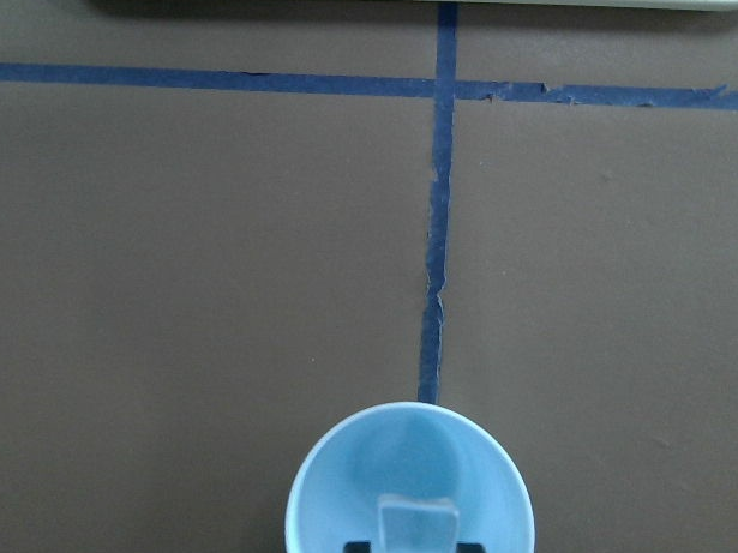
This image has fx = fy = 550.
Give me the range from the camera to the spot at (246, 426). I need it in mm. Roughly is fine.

257 millimetres

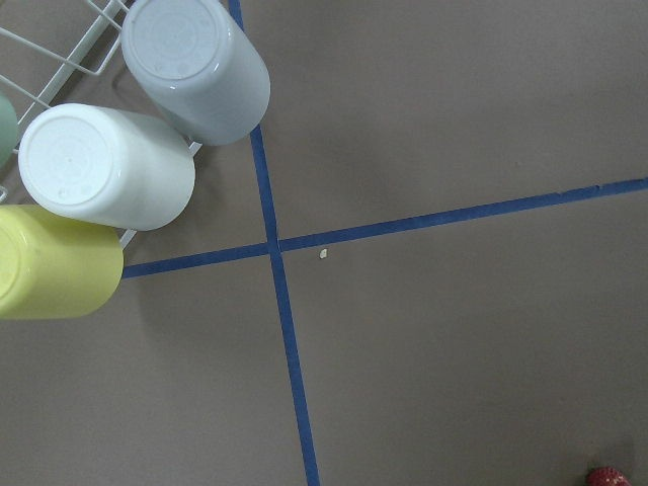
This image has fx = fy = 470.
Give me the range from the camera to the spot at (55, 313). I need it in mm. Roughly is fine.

268 millimetres

